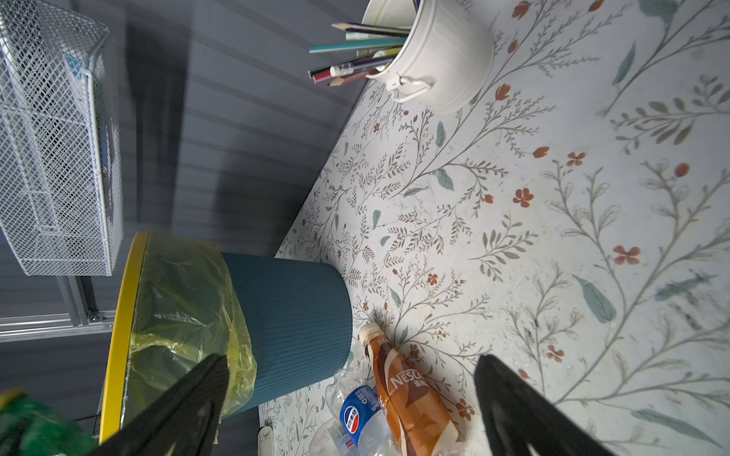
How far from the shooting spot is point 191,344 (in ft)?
0.88

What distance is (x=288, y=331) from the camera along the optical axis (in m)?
0.36

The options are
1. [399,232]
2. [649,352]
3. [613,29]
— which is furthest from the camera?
[399,232]

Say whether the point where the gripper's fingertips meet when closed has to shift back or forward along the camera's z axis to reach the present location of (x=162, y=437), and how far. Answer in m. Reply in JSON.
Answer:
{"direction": "back", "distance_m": 0.031}

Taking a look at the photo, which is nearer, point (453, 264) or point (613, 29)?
point (613, 29)

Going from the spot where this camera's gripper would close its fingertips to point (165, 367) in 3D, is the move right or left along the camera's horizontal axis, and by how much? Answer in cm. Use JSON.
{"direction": "left", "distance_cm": 18.9}

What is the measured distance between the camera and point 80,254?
0.42 metres

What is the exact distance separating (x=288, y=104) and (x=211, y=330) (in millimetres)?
379

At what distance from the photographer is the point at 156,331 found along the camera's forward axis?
0.26m

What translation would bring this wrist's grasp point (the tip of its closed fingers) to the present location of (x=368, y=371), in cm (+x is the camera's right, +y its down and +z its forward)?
(2.6, 16.1, 29.7)

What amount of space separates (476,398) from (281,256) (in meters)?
0.59

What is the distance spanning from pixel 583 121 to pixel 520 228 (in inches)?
3.62

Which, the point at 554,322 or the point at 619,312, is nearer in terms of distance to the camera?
the point at 619,312

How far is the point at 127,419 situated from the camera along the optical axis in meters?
0.24

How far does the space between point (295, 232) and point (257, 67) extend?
36.3cm

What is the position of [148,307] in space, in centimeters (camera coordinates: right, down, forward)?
(-20.7, 8.1, 26.1)

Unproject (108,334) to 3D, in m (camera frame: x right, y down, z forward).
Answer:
(-0.731, 0.313, 0.768)

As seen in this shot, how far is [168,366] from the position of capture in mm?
262

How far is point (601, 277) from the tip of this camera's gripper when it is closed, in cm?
20.9

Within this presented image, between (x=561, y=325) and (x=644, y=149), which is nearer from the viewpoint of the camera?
(x=644, y=149)

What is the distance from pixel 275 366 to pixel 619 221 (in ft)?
1.26

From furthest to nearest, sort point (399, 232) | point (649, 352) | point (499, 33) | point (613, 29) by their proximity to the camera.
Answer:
point (399, 232), point (499, 33), point (613, 29), point (649, 352)

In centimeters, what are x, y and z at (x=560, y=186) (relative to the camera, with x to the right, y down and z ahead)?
(17.5, -2.9, 21.4)

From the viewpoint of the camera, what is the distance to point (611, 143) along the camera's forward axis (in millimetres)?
190

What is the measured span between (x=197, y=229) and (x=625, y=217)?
741mm

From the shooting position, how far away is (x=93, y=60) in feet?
0.87

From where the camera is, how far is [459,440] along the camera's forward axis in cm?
24.0
